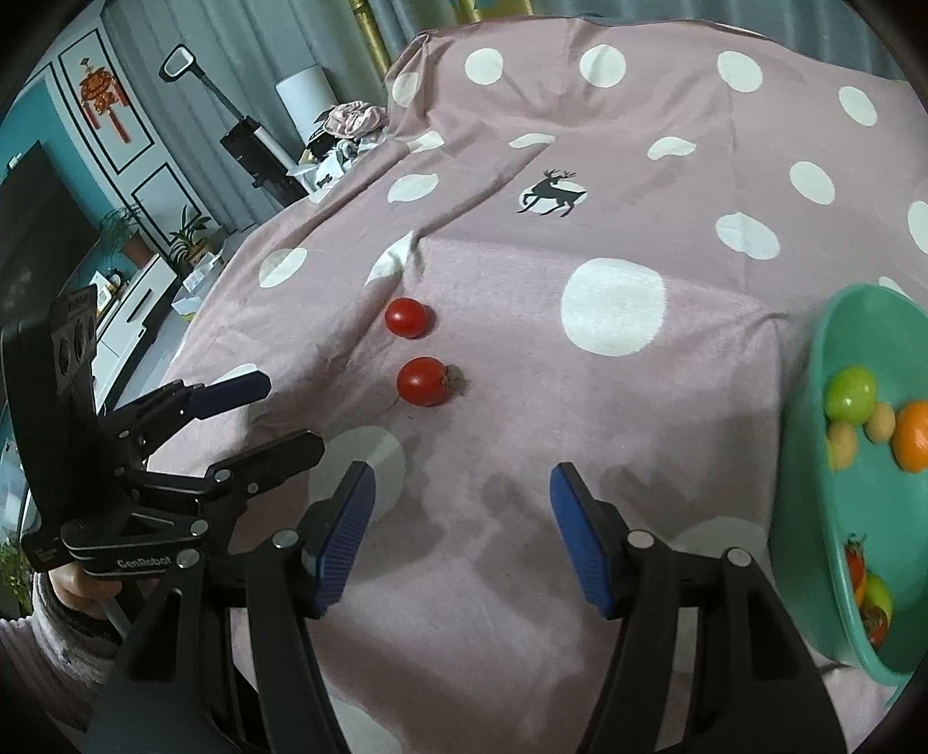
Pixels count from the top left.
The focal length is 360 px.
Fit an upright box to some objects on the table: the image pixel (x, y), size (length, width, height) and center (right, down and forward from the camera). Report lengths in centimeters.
- red tomato: [423, 381], [3.2, 2.3, 2.2], [-2.3, 0.5, 21.5] cm
- red tomato: [405, 317], [3.0, 2.1, 2.1], [-4.0, -4.1, 25.1] cm

